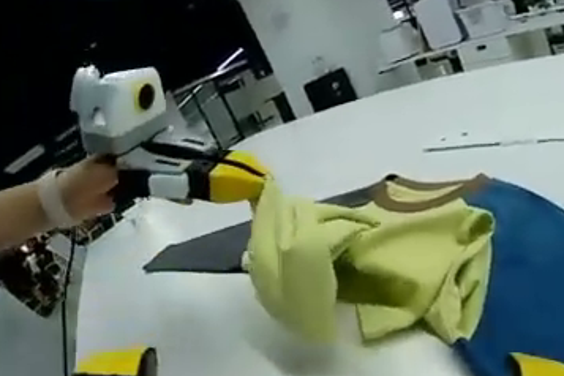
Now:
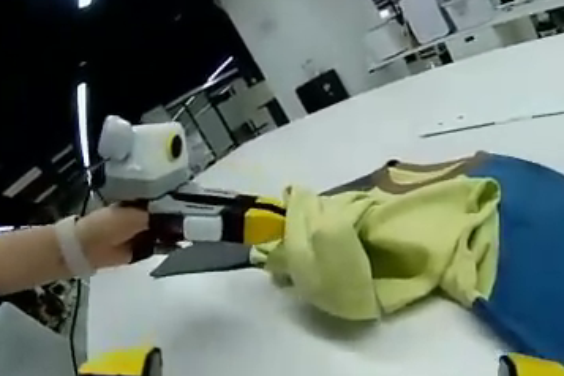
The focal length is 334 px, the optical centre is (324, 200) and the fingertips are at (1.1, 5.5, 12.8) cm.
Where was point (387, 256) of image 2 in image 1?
[374, 282]
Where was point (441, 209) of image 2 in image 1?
[433, 238]
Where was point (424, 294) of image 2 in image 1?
[407, 325]
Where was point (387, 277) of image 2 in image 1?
[372, 303]
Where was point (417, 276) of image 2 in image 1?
[402, 306]
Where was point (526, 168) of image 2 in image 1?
[526, 198]
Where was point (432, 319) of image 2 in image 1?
[414, 352]
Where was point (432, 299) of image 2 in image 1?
[415, 331]
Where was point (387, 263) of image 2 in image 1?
[374, 289]
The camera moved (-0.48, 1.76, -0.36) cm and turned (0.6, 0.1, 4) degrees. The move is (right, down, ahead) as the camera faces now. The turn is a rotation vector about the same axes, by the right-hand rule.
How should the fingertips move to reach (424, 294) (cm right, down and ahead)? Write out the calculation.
Match in image 1: (407, 325)
Lens distortion: too large to triangulate
Depth by eye ≈ 19.3 cm
Right of the camera ≈ 6.1 cm
Down from the camera ≈ 5.8 cm
Offset = (right, down, depth) - fingertips = (6.1, 5.8, 19.3) - (1.1, 5.5, 12.8) = (5.0, 0.3, 6.5) cm
If I closed now, would that point be between the fingertips? no
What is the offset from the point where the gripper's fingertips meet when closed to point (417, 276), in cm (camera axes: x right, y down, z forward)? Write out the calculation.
Match in image 1: (402, 306)
Lens distortion: too large to triangulate
Depth by eye ≈ 20.3 cm
Right of the camera ≈ 5.9 cm
Down from the camera ≈ 4.8 cm
Offset = (right, down, depth) - fingertips = (5.9, 4.8, 20.3) - (1.1, 5.5, 12.8) = (4.8, -0.7, 7.5) cm
If I closed now, would that point be between the fingertips? no
